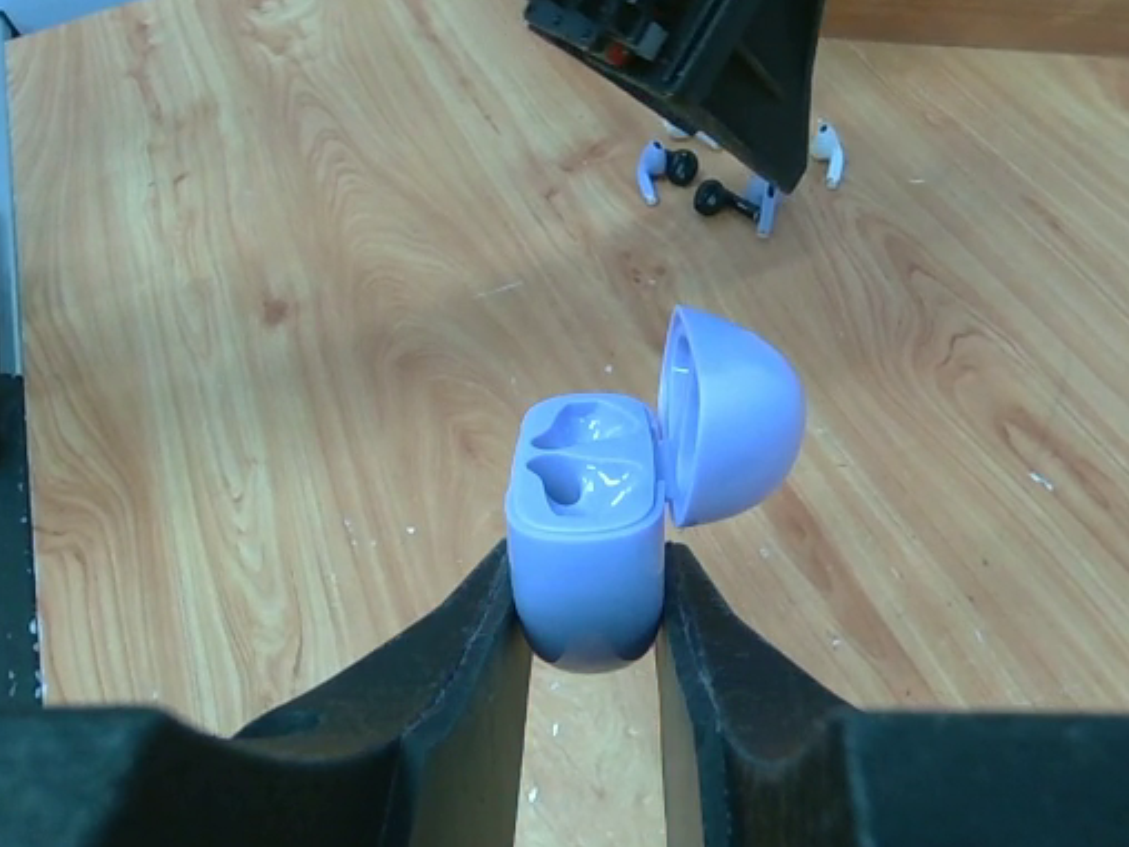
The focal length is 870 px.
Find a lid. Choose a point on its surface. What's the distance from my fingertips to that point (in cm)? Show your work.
Where the fingertips would meet: at (596, 564), depth ≈ 14.9 cm
Lid: at (732, 394), depth ≈ 10.4 cm
Ahead = object depth - fingertip depth = 10.4 - 14.9 = -4.5 cm
Right of the fingertips ≈ 1.8 cm
Down from the fingertips ≈ -2.6 cm
Straight-line distance = √(ahead² + right² + down²) = √((-4.5)² + 1.8² + (-2.6)²) = 5.5 cm
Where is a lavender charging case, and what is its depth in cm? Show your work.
Location: (603, 465)
Edges: (520, 614), (747, 332)
Size in the image = √((747 - 520)² + (614 - 332)²) = 362 px
Actual size ≈ 4.6 cm
Depth = focal length × actual size / size in the image = 870 × 4.6 / 362 = 11.1 cm
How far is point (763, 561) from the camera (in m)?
0.303
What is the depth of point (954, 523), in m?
0.303
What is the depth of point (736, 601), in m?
0.295
